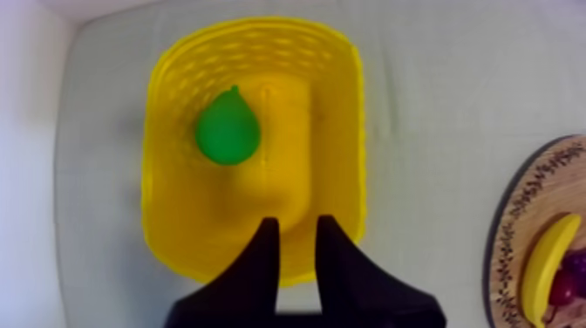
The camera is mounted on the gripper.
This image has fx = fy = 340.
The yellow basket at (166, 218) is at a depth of 301mm.
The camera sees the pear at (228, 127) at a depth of 319mm.
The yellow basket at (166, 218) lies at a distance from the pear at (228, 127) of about 105mm.
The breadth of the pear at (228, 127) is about 65mm.
